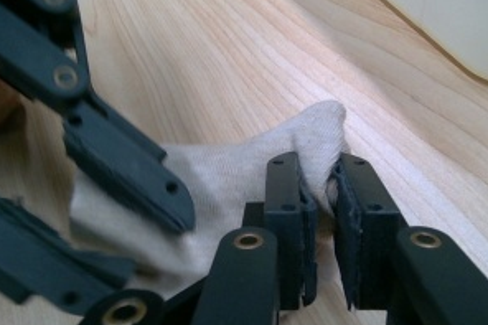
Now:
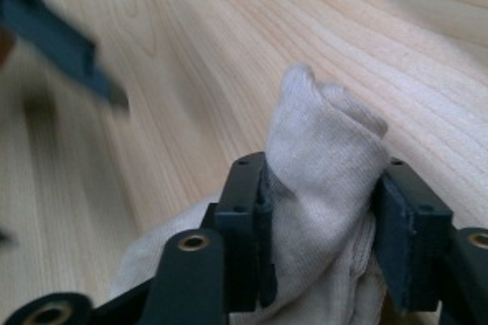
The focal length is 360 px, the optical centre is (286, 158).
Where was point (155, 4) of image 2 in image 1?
out of view
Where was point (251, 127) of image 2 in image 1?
[191, 117]
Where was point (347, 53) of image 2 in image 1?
[284, 69]
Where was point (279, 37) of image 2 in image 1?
[225, 43]
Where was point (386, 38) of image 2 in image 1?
[318, 63]
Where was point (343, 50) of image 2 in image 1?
[282, 65]
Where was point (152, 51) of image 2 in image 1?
[91, 29]
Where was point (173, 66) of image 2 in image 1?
[115, 48]
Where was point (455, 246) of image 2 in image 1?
on the gripper
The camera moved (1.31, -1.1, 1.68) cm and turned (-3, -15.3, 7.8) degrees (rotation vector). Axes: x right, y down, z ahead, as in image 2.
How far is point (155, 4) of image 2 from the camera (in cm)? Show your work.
Match in image 1: out of view, so can't triangulate
Depth by eye ≈ 22.3 cm
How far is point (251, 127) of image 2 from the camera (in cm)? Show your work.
Match in image 1: (191, 117)
Lens distortion: small
Corrected for the turn = (191, 117) rotated by (3, 15.3, -7.8) degrees = (283, 106)
Parallax in x = 283 - 251 = 32 px
Pixels from centre = 283 - 286 = -3 px
Depth = (focal length · move right - pixels from centre · move ahead) / parallax = (360 · 1.31 - (-3) · 1.68) / 32 = (471.6 - (-5.04)) / 32 = 476.64 / 32 = 14.9 cm
